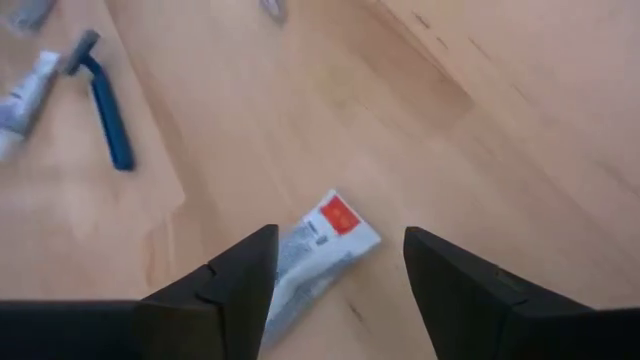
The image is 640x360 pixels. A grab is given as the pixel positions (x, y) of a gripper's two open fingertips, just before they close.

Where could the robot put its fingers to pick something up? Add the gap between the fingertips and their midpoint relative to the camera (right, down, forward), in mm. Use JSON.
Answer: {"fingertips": [[96, 126], [125, 89]], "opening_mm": 35, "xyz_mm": [-144, -51, 224]}

